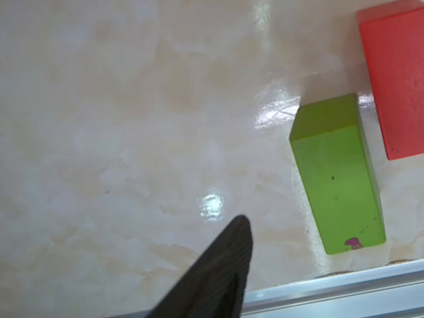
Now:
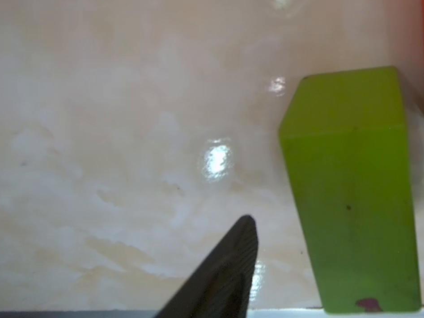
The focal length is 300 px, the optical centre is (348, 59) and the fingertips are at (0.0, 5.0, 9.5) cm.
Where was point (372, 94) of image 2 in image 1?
[340, 111]
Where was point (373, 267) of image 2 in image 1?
[352, 215]
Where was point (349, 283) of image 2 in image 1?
[339, 229]
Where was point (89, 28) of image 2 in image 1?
[160, 92]
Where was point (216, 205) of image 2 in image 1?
[245, 203]
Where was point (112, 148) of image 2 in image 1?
[172, 172]
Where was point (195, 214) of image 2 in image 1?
[230, 213]
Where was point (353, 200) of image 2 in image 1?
[334, 172]
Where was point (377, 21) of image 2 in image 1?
[340, 67]
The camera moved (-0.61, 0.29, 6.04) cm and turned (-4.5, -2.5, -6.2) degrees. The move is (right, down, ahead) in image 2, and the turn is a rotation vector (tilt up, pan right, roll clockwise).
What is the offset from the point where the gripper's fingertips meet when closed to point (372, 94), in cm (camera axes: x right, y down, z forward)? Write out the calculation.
Match in image 1: (340, 111)
Lens distortion: small
With the camera's turn undone = (340, 111) rotated by (4.5, 2.5, 6.2) degrees = (349, 87)
Shift in x = 349 - 372 = -23 px
Pixels from centre = 349 - 348 = 1 px
Depth = (focal length * move right - pixels from centre * move ahead) / shift = (300 * (-0.61) - 1 * 6.04) / (-23) = (-183 - 6.04) / (-23) = -189.04 / (-23) = 8.2 cm
Right of the camera = (x - centre x) * depth / focal length = (372 - 348) * 8.2 / 300 = 0.7 cm
Down from the camera = (y - centre y) * depth / focal length = (94 - 59) * 8.2 / 300 = 1.0 cm
From the fingertips = (right, down, depth) - fingertips = (0.7, 1.0, 8.2) - (0.0, 5.0, 9.5) = (0.7, -4.0, -1.3) cm
If I closed now, would that point be between the fingertips? no
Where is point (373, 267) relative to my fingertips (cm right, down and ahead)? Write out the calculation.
Match in image 1: (352, 215)
Lens distortion: small
With the camera's turn undone = (352, 215) rotated by (4.5, 2.5, 6.2) degrees = (350, 187)
Shift in y = 187 - 267 = -80 px
Pixels from centre = 187 - 59 = 128 px
Depth = (focal length * move down - pixels from centre * move ahead) / shift = (300 * 0.29 - 128 * 6.04) / (-80) = (87 - 773.12) / (-80) = -686.12 / (-80) = 8.6 cm
Right of the camera: about 0.7 cm
Down from the camera: about 5.6 cm
From the fingertips = (right, down, depth) - fingertips = (0.7, 5.6, 8.6) - (0.0, 5.0, 9.5) = (0.7, 0.6, -0.9) cm
If I closed now, would that point be between the fingertips? yes
